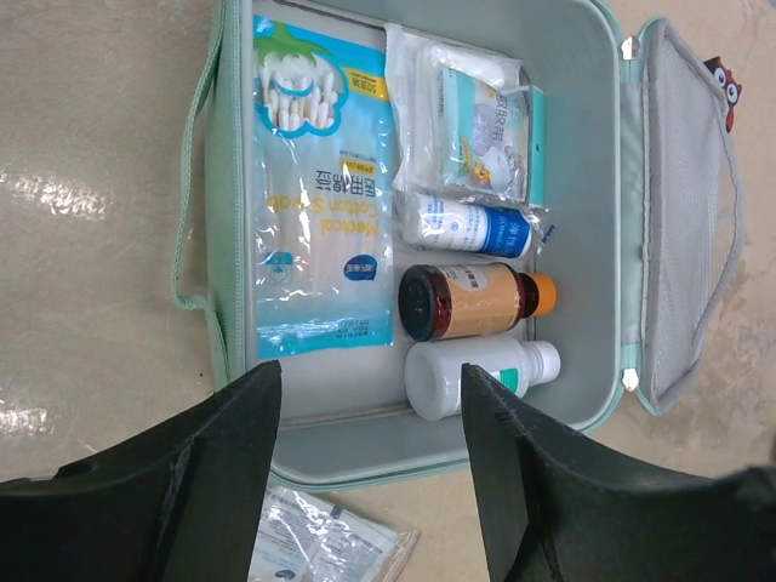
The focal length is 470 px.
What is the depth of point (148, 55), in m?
0.235
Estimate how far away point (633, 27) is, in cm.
40.6
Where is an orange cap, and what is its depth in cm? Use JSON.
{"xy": [548, 294], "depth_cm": 30.7}
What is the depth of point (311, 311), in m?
0.258
